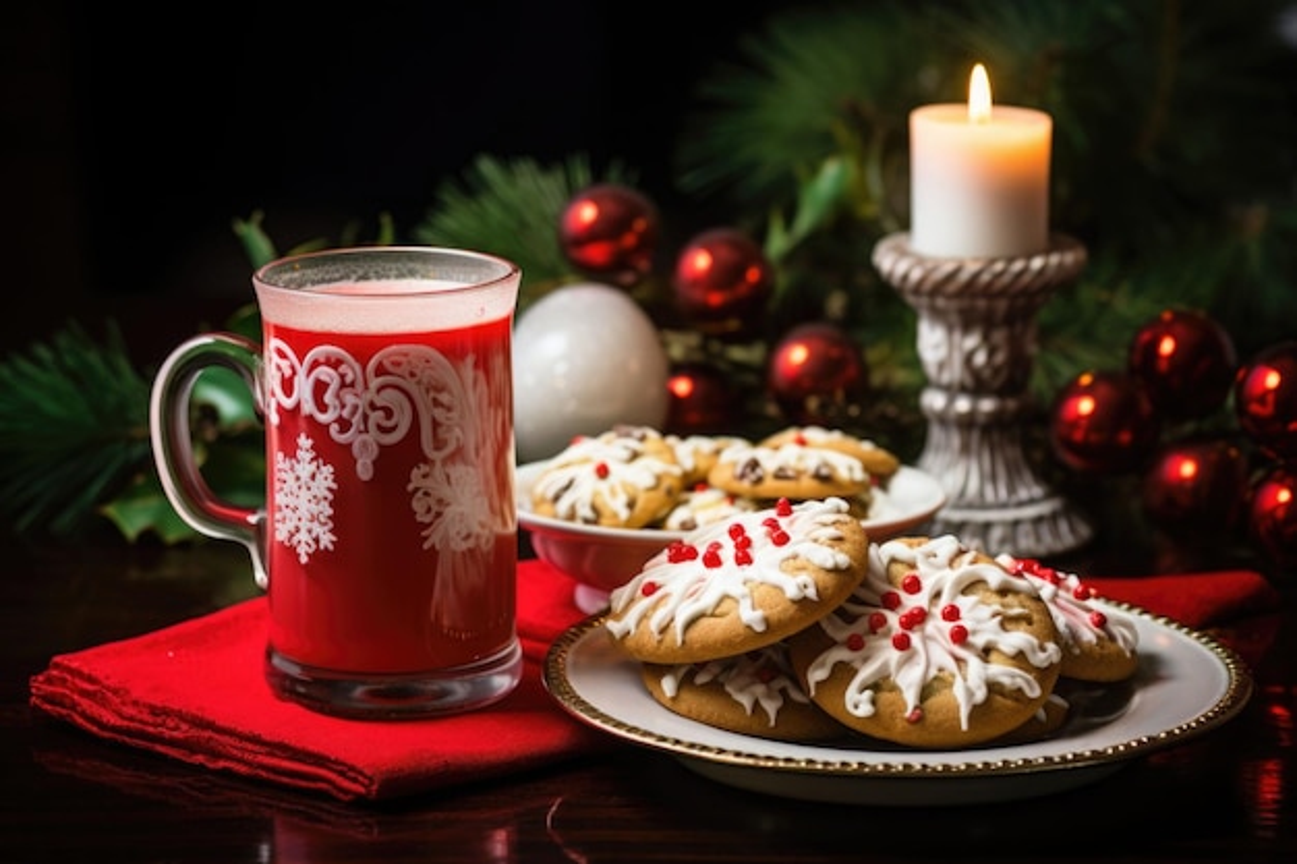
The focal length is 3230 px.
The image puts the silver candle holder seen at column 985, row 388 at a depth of 121.1 cm.
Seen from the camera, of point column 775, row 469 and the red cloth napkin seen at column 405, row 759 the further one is point column 775, row 469.
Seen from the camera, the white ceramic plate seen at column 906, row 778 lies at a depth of 88.6 cm.
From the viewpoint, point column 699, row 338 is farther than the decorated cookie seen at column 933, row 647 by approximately 47.0 cm.
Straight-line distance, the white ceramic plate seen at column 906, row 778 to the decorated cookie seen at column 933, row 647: 4.6 cm.
